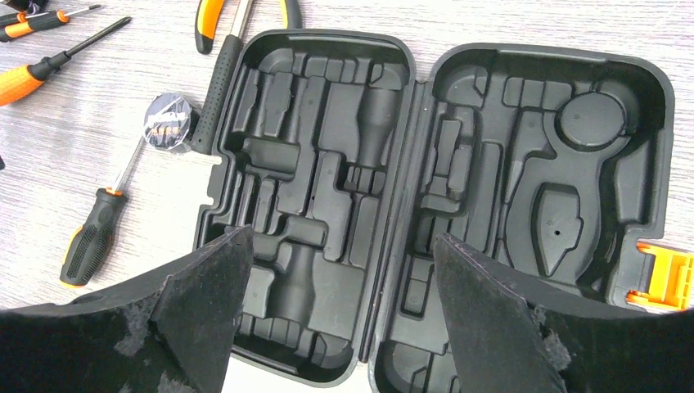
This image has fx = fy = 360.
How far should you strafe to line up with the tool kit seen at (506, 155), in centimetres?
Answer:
Right by 11 cm
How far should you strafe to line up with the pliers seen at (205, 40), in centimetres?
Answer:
Left by 13 cm
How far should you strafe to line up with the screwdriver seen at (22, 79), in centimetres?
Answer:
Left by 34 cm
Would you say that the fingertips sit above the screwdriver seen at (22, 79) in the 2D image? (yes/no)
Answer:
No
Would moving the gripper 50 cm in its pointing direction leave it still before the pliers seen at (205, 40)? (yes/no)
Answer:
No
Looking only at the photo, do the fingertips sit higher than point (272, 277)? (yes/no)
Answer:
Yes
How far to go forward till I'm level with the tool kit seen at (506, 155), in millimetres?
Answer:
95 mm
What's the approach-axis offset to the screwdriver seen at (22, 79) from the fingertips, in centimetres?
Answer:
25 cm
